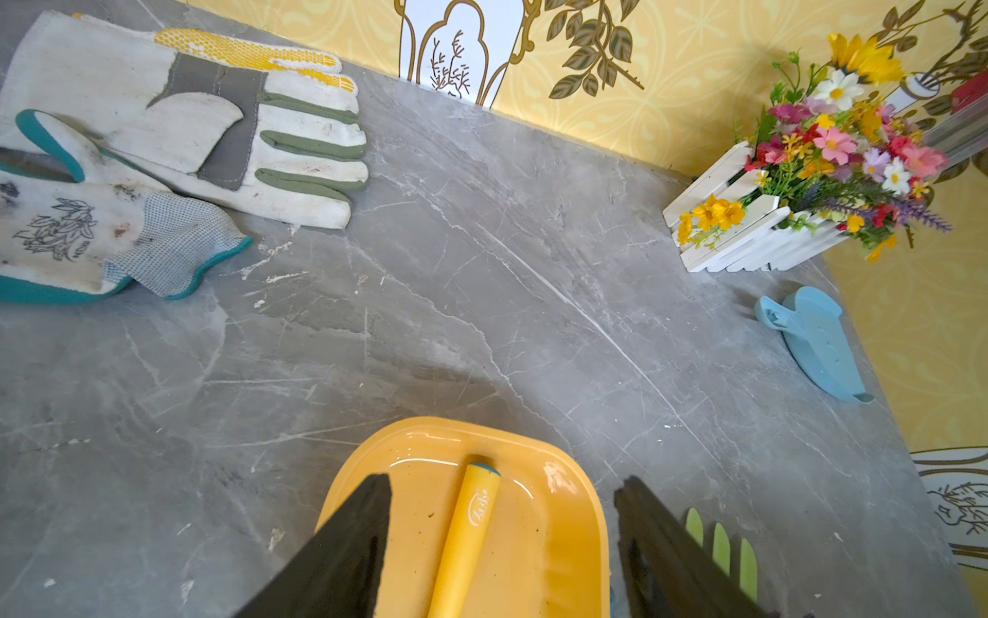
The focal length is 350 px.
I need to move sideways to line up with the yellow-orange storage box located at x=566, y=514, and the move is 4.9 cm right.
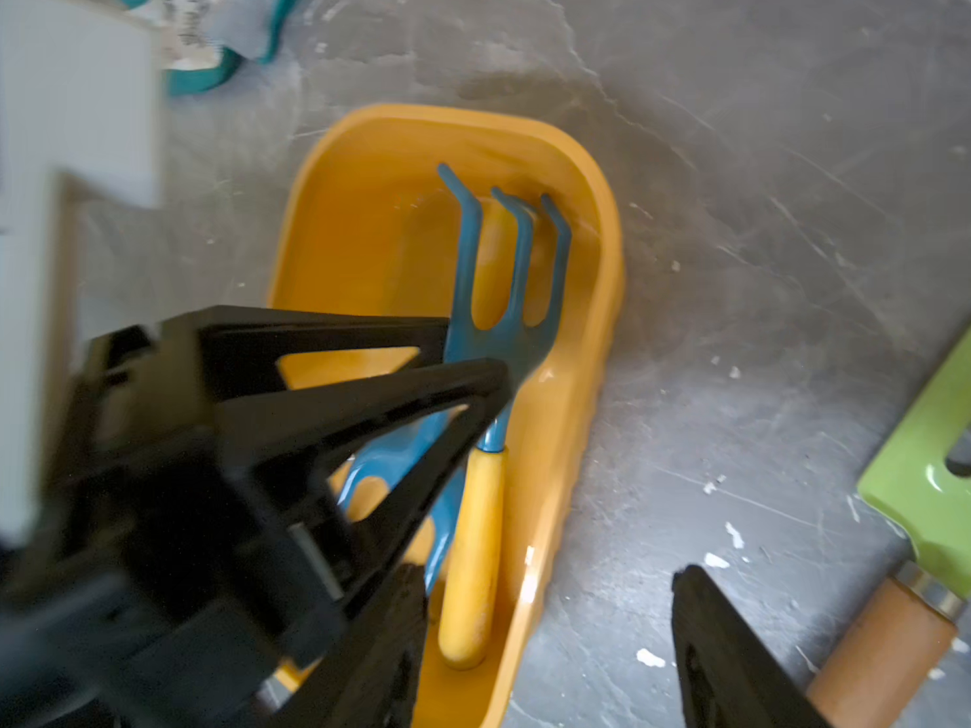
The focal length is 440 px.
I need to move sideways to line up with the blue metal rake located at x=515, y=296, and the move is 1.2 cm left.
